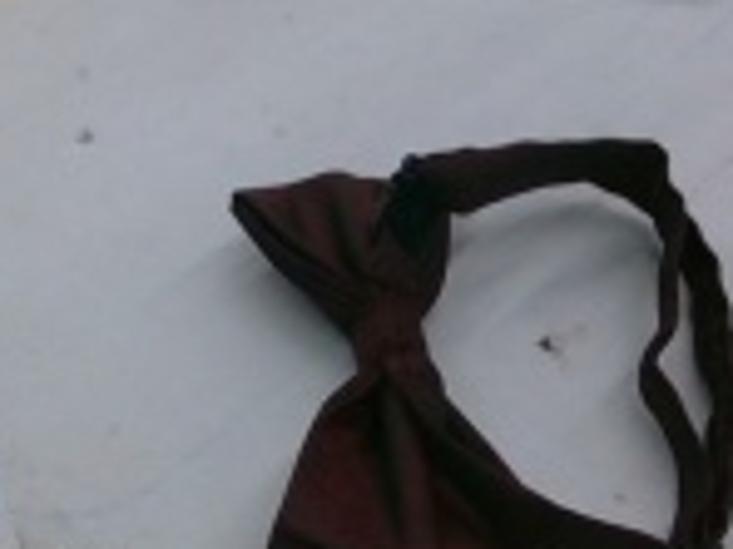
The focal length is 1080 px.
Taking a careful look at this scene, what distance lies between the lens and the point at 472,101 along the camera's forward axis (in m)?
0.329

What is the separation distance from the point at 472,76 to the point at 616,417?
0.135 m

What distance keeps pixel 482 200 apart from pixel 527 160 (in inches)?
0.60

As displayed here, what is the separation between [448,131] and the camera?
12.56 inches

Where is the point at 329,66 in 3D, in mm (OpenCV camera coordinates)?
(-12, -67, 345)

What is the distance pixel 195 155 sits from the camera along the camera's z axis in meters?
0.317

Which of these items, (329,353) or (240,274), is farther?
(240,274)

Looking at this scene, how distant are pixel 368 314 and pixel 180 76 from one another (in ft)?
0.450

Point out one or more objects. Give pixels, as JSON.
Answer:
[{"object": "bow tie", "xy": [433, 383]}]

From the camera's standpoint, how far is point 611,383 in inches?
9.84

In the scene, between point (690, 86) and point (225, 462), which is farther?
point (690, 86)

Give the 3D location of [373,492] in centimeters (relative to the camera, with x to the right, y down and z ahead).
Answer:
(0.2, 4.3, 21.1)

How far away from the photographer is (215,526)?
0.230 metres

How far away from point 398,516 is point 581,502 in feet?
0.149

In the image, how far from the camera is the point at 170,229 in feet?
0.971

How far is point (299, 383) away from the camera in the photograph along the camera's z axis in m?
0.256

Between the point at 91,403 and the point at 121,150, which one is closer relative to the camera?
the point at 91,403

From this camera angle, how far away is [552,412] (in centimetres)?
24.5
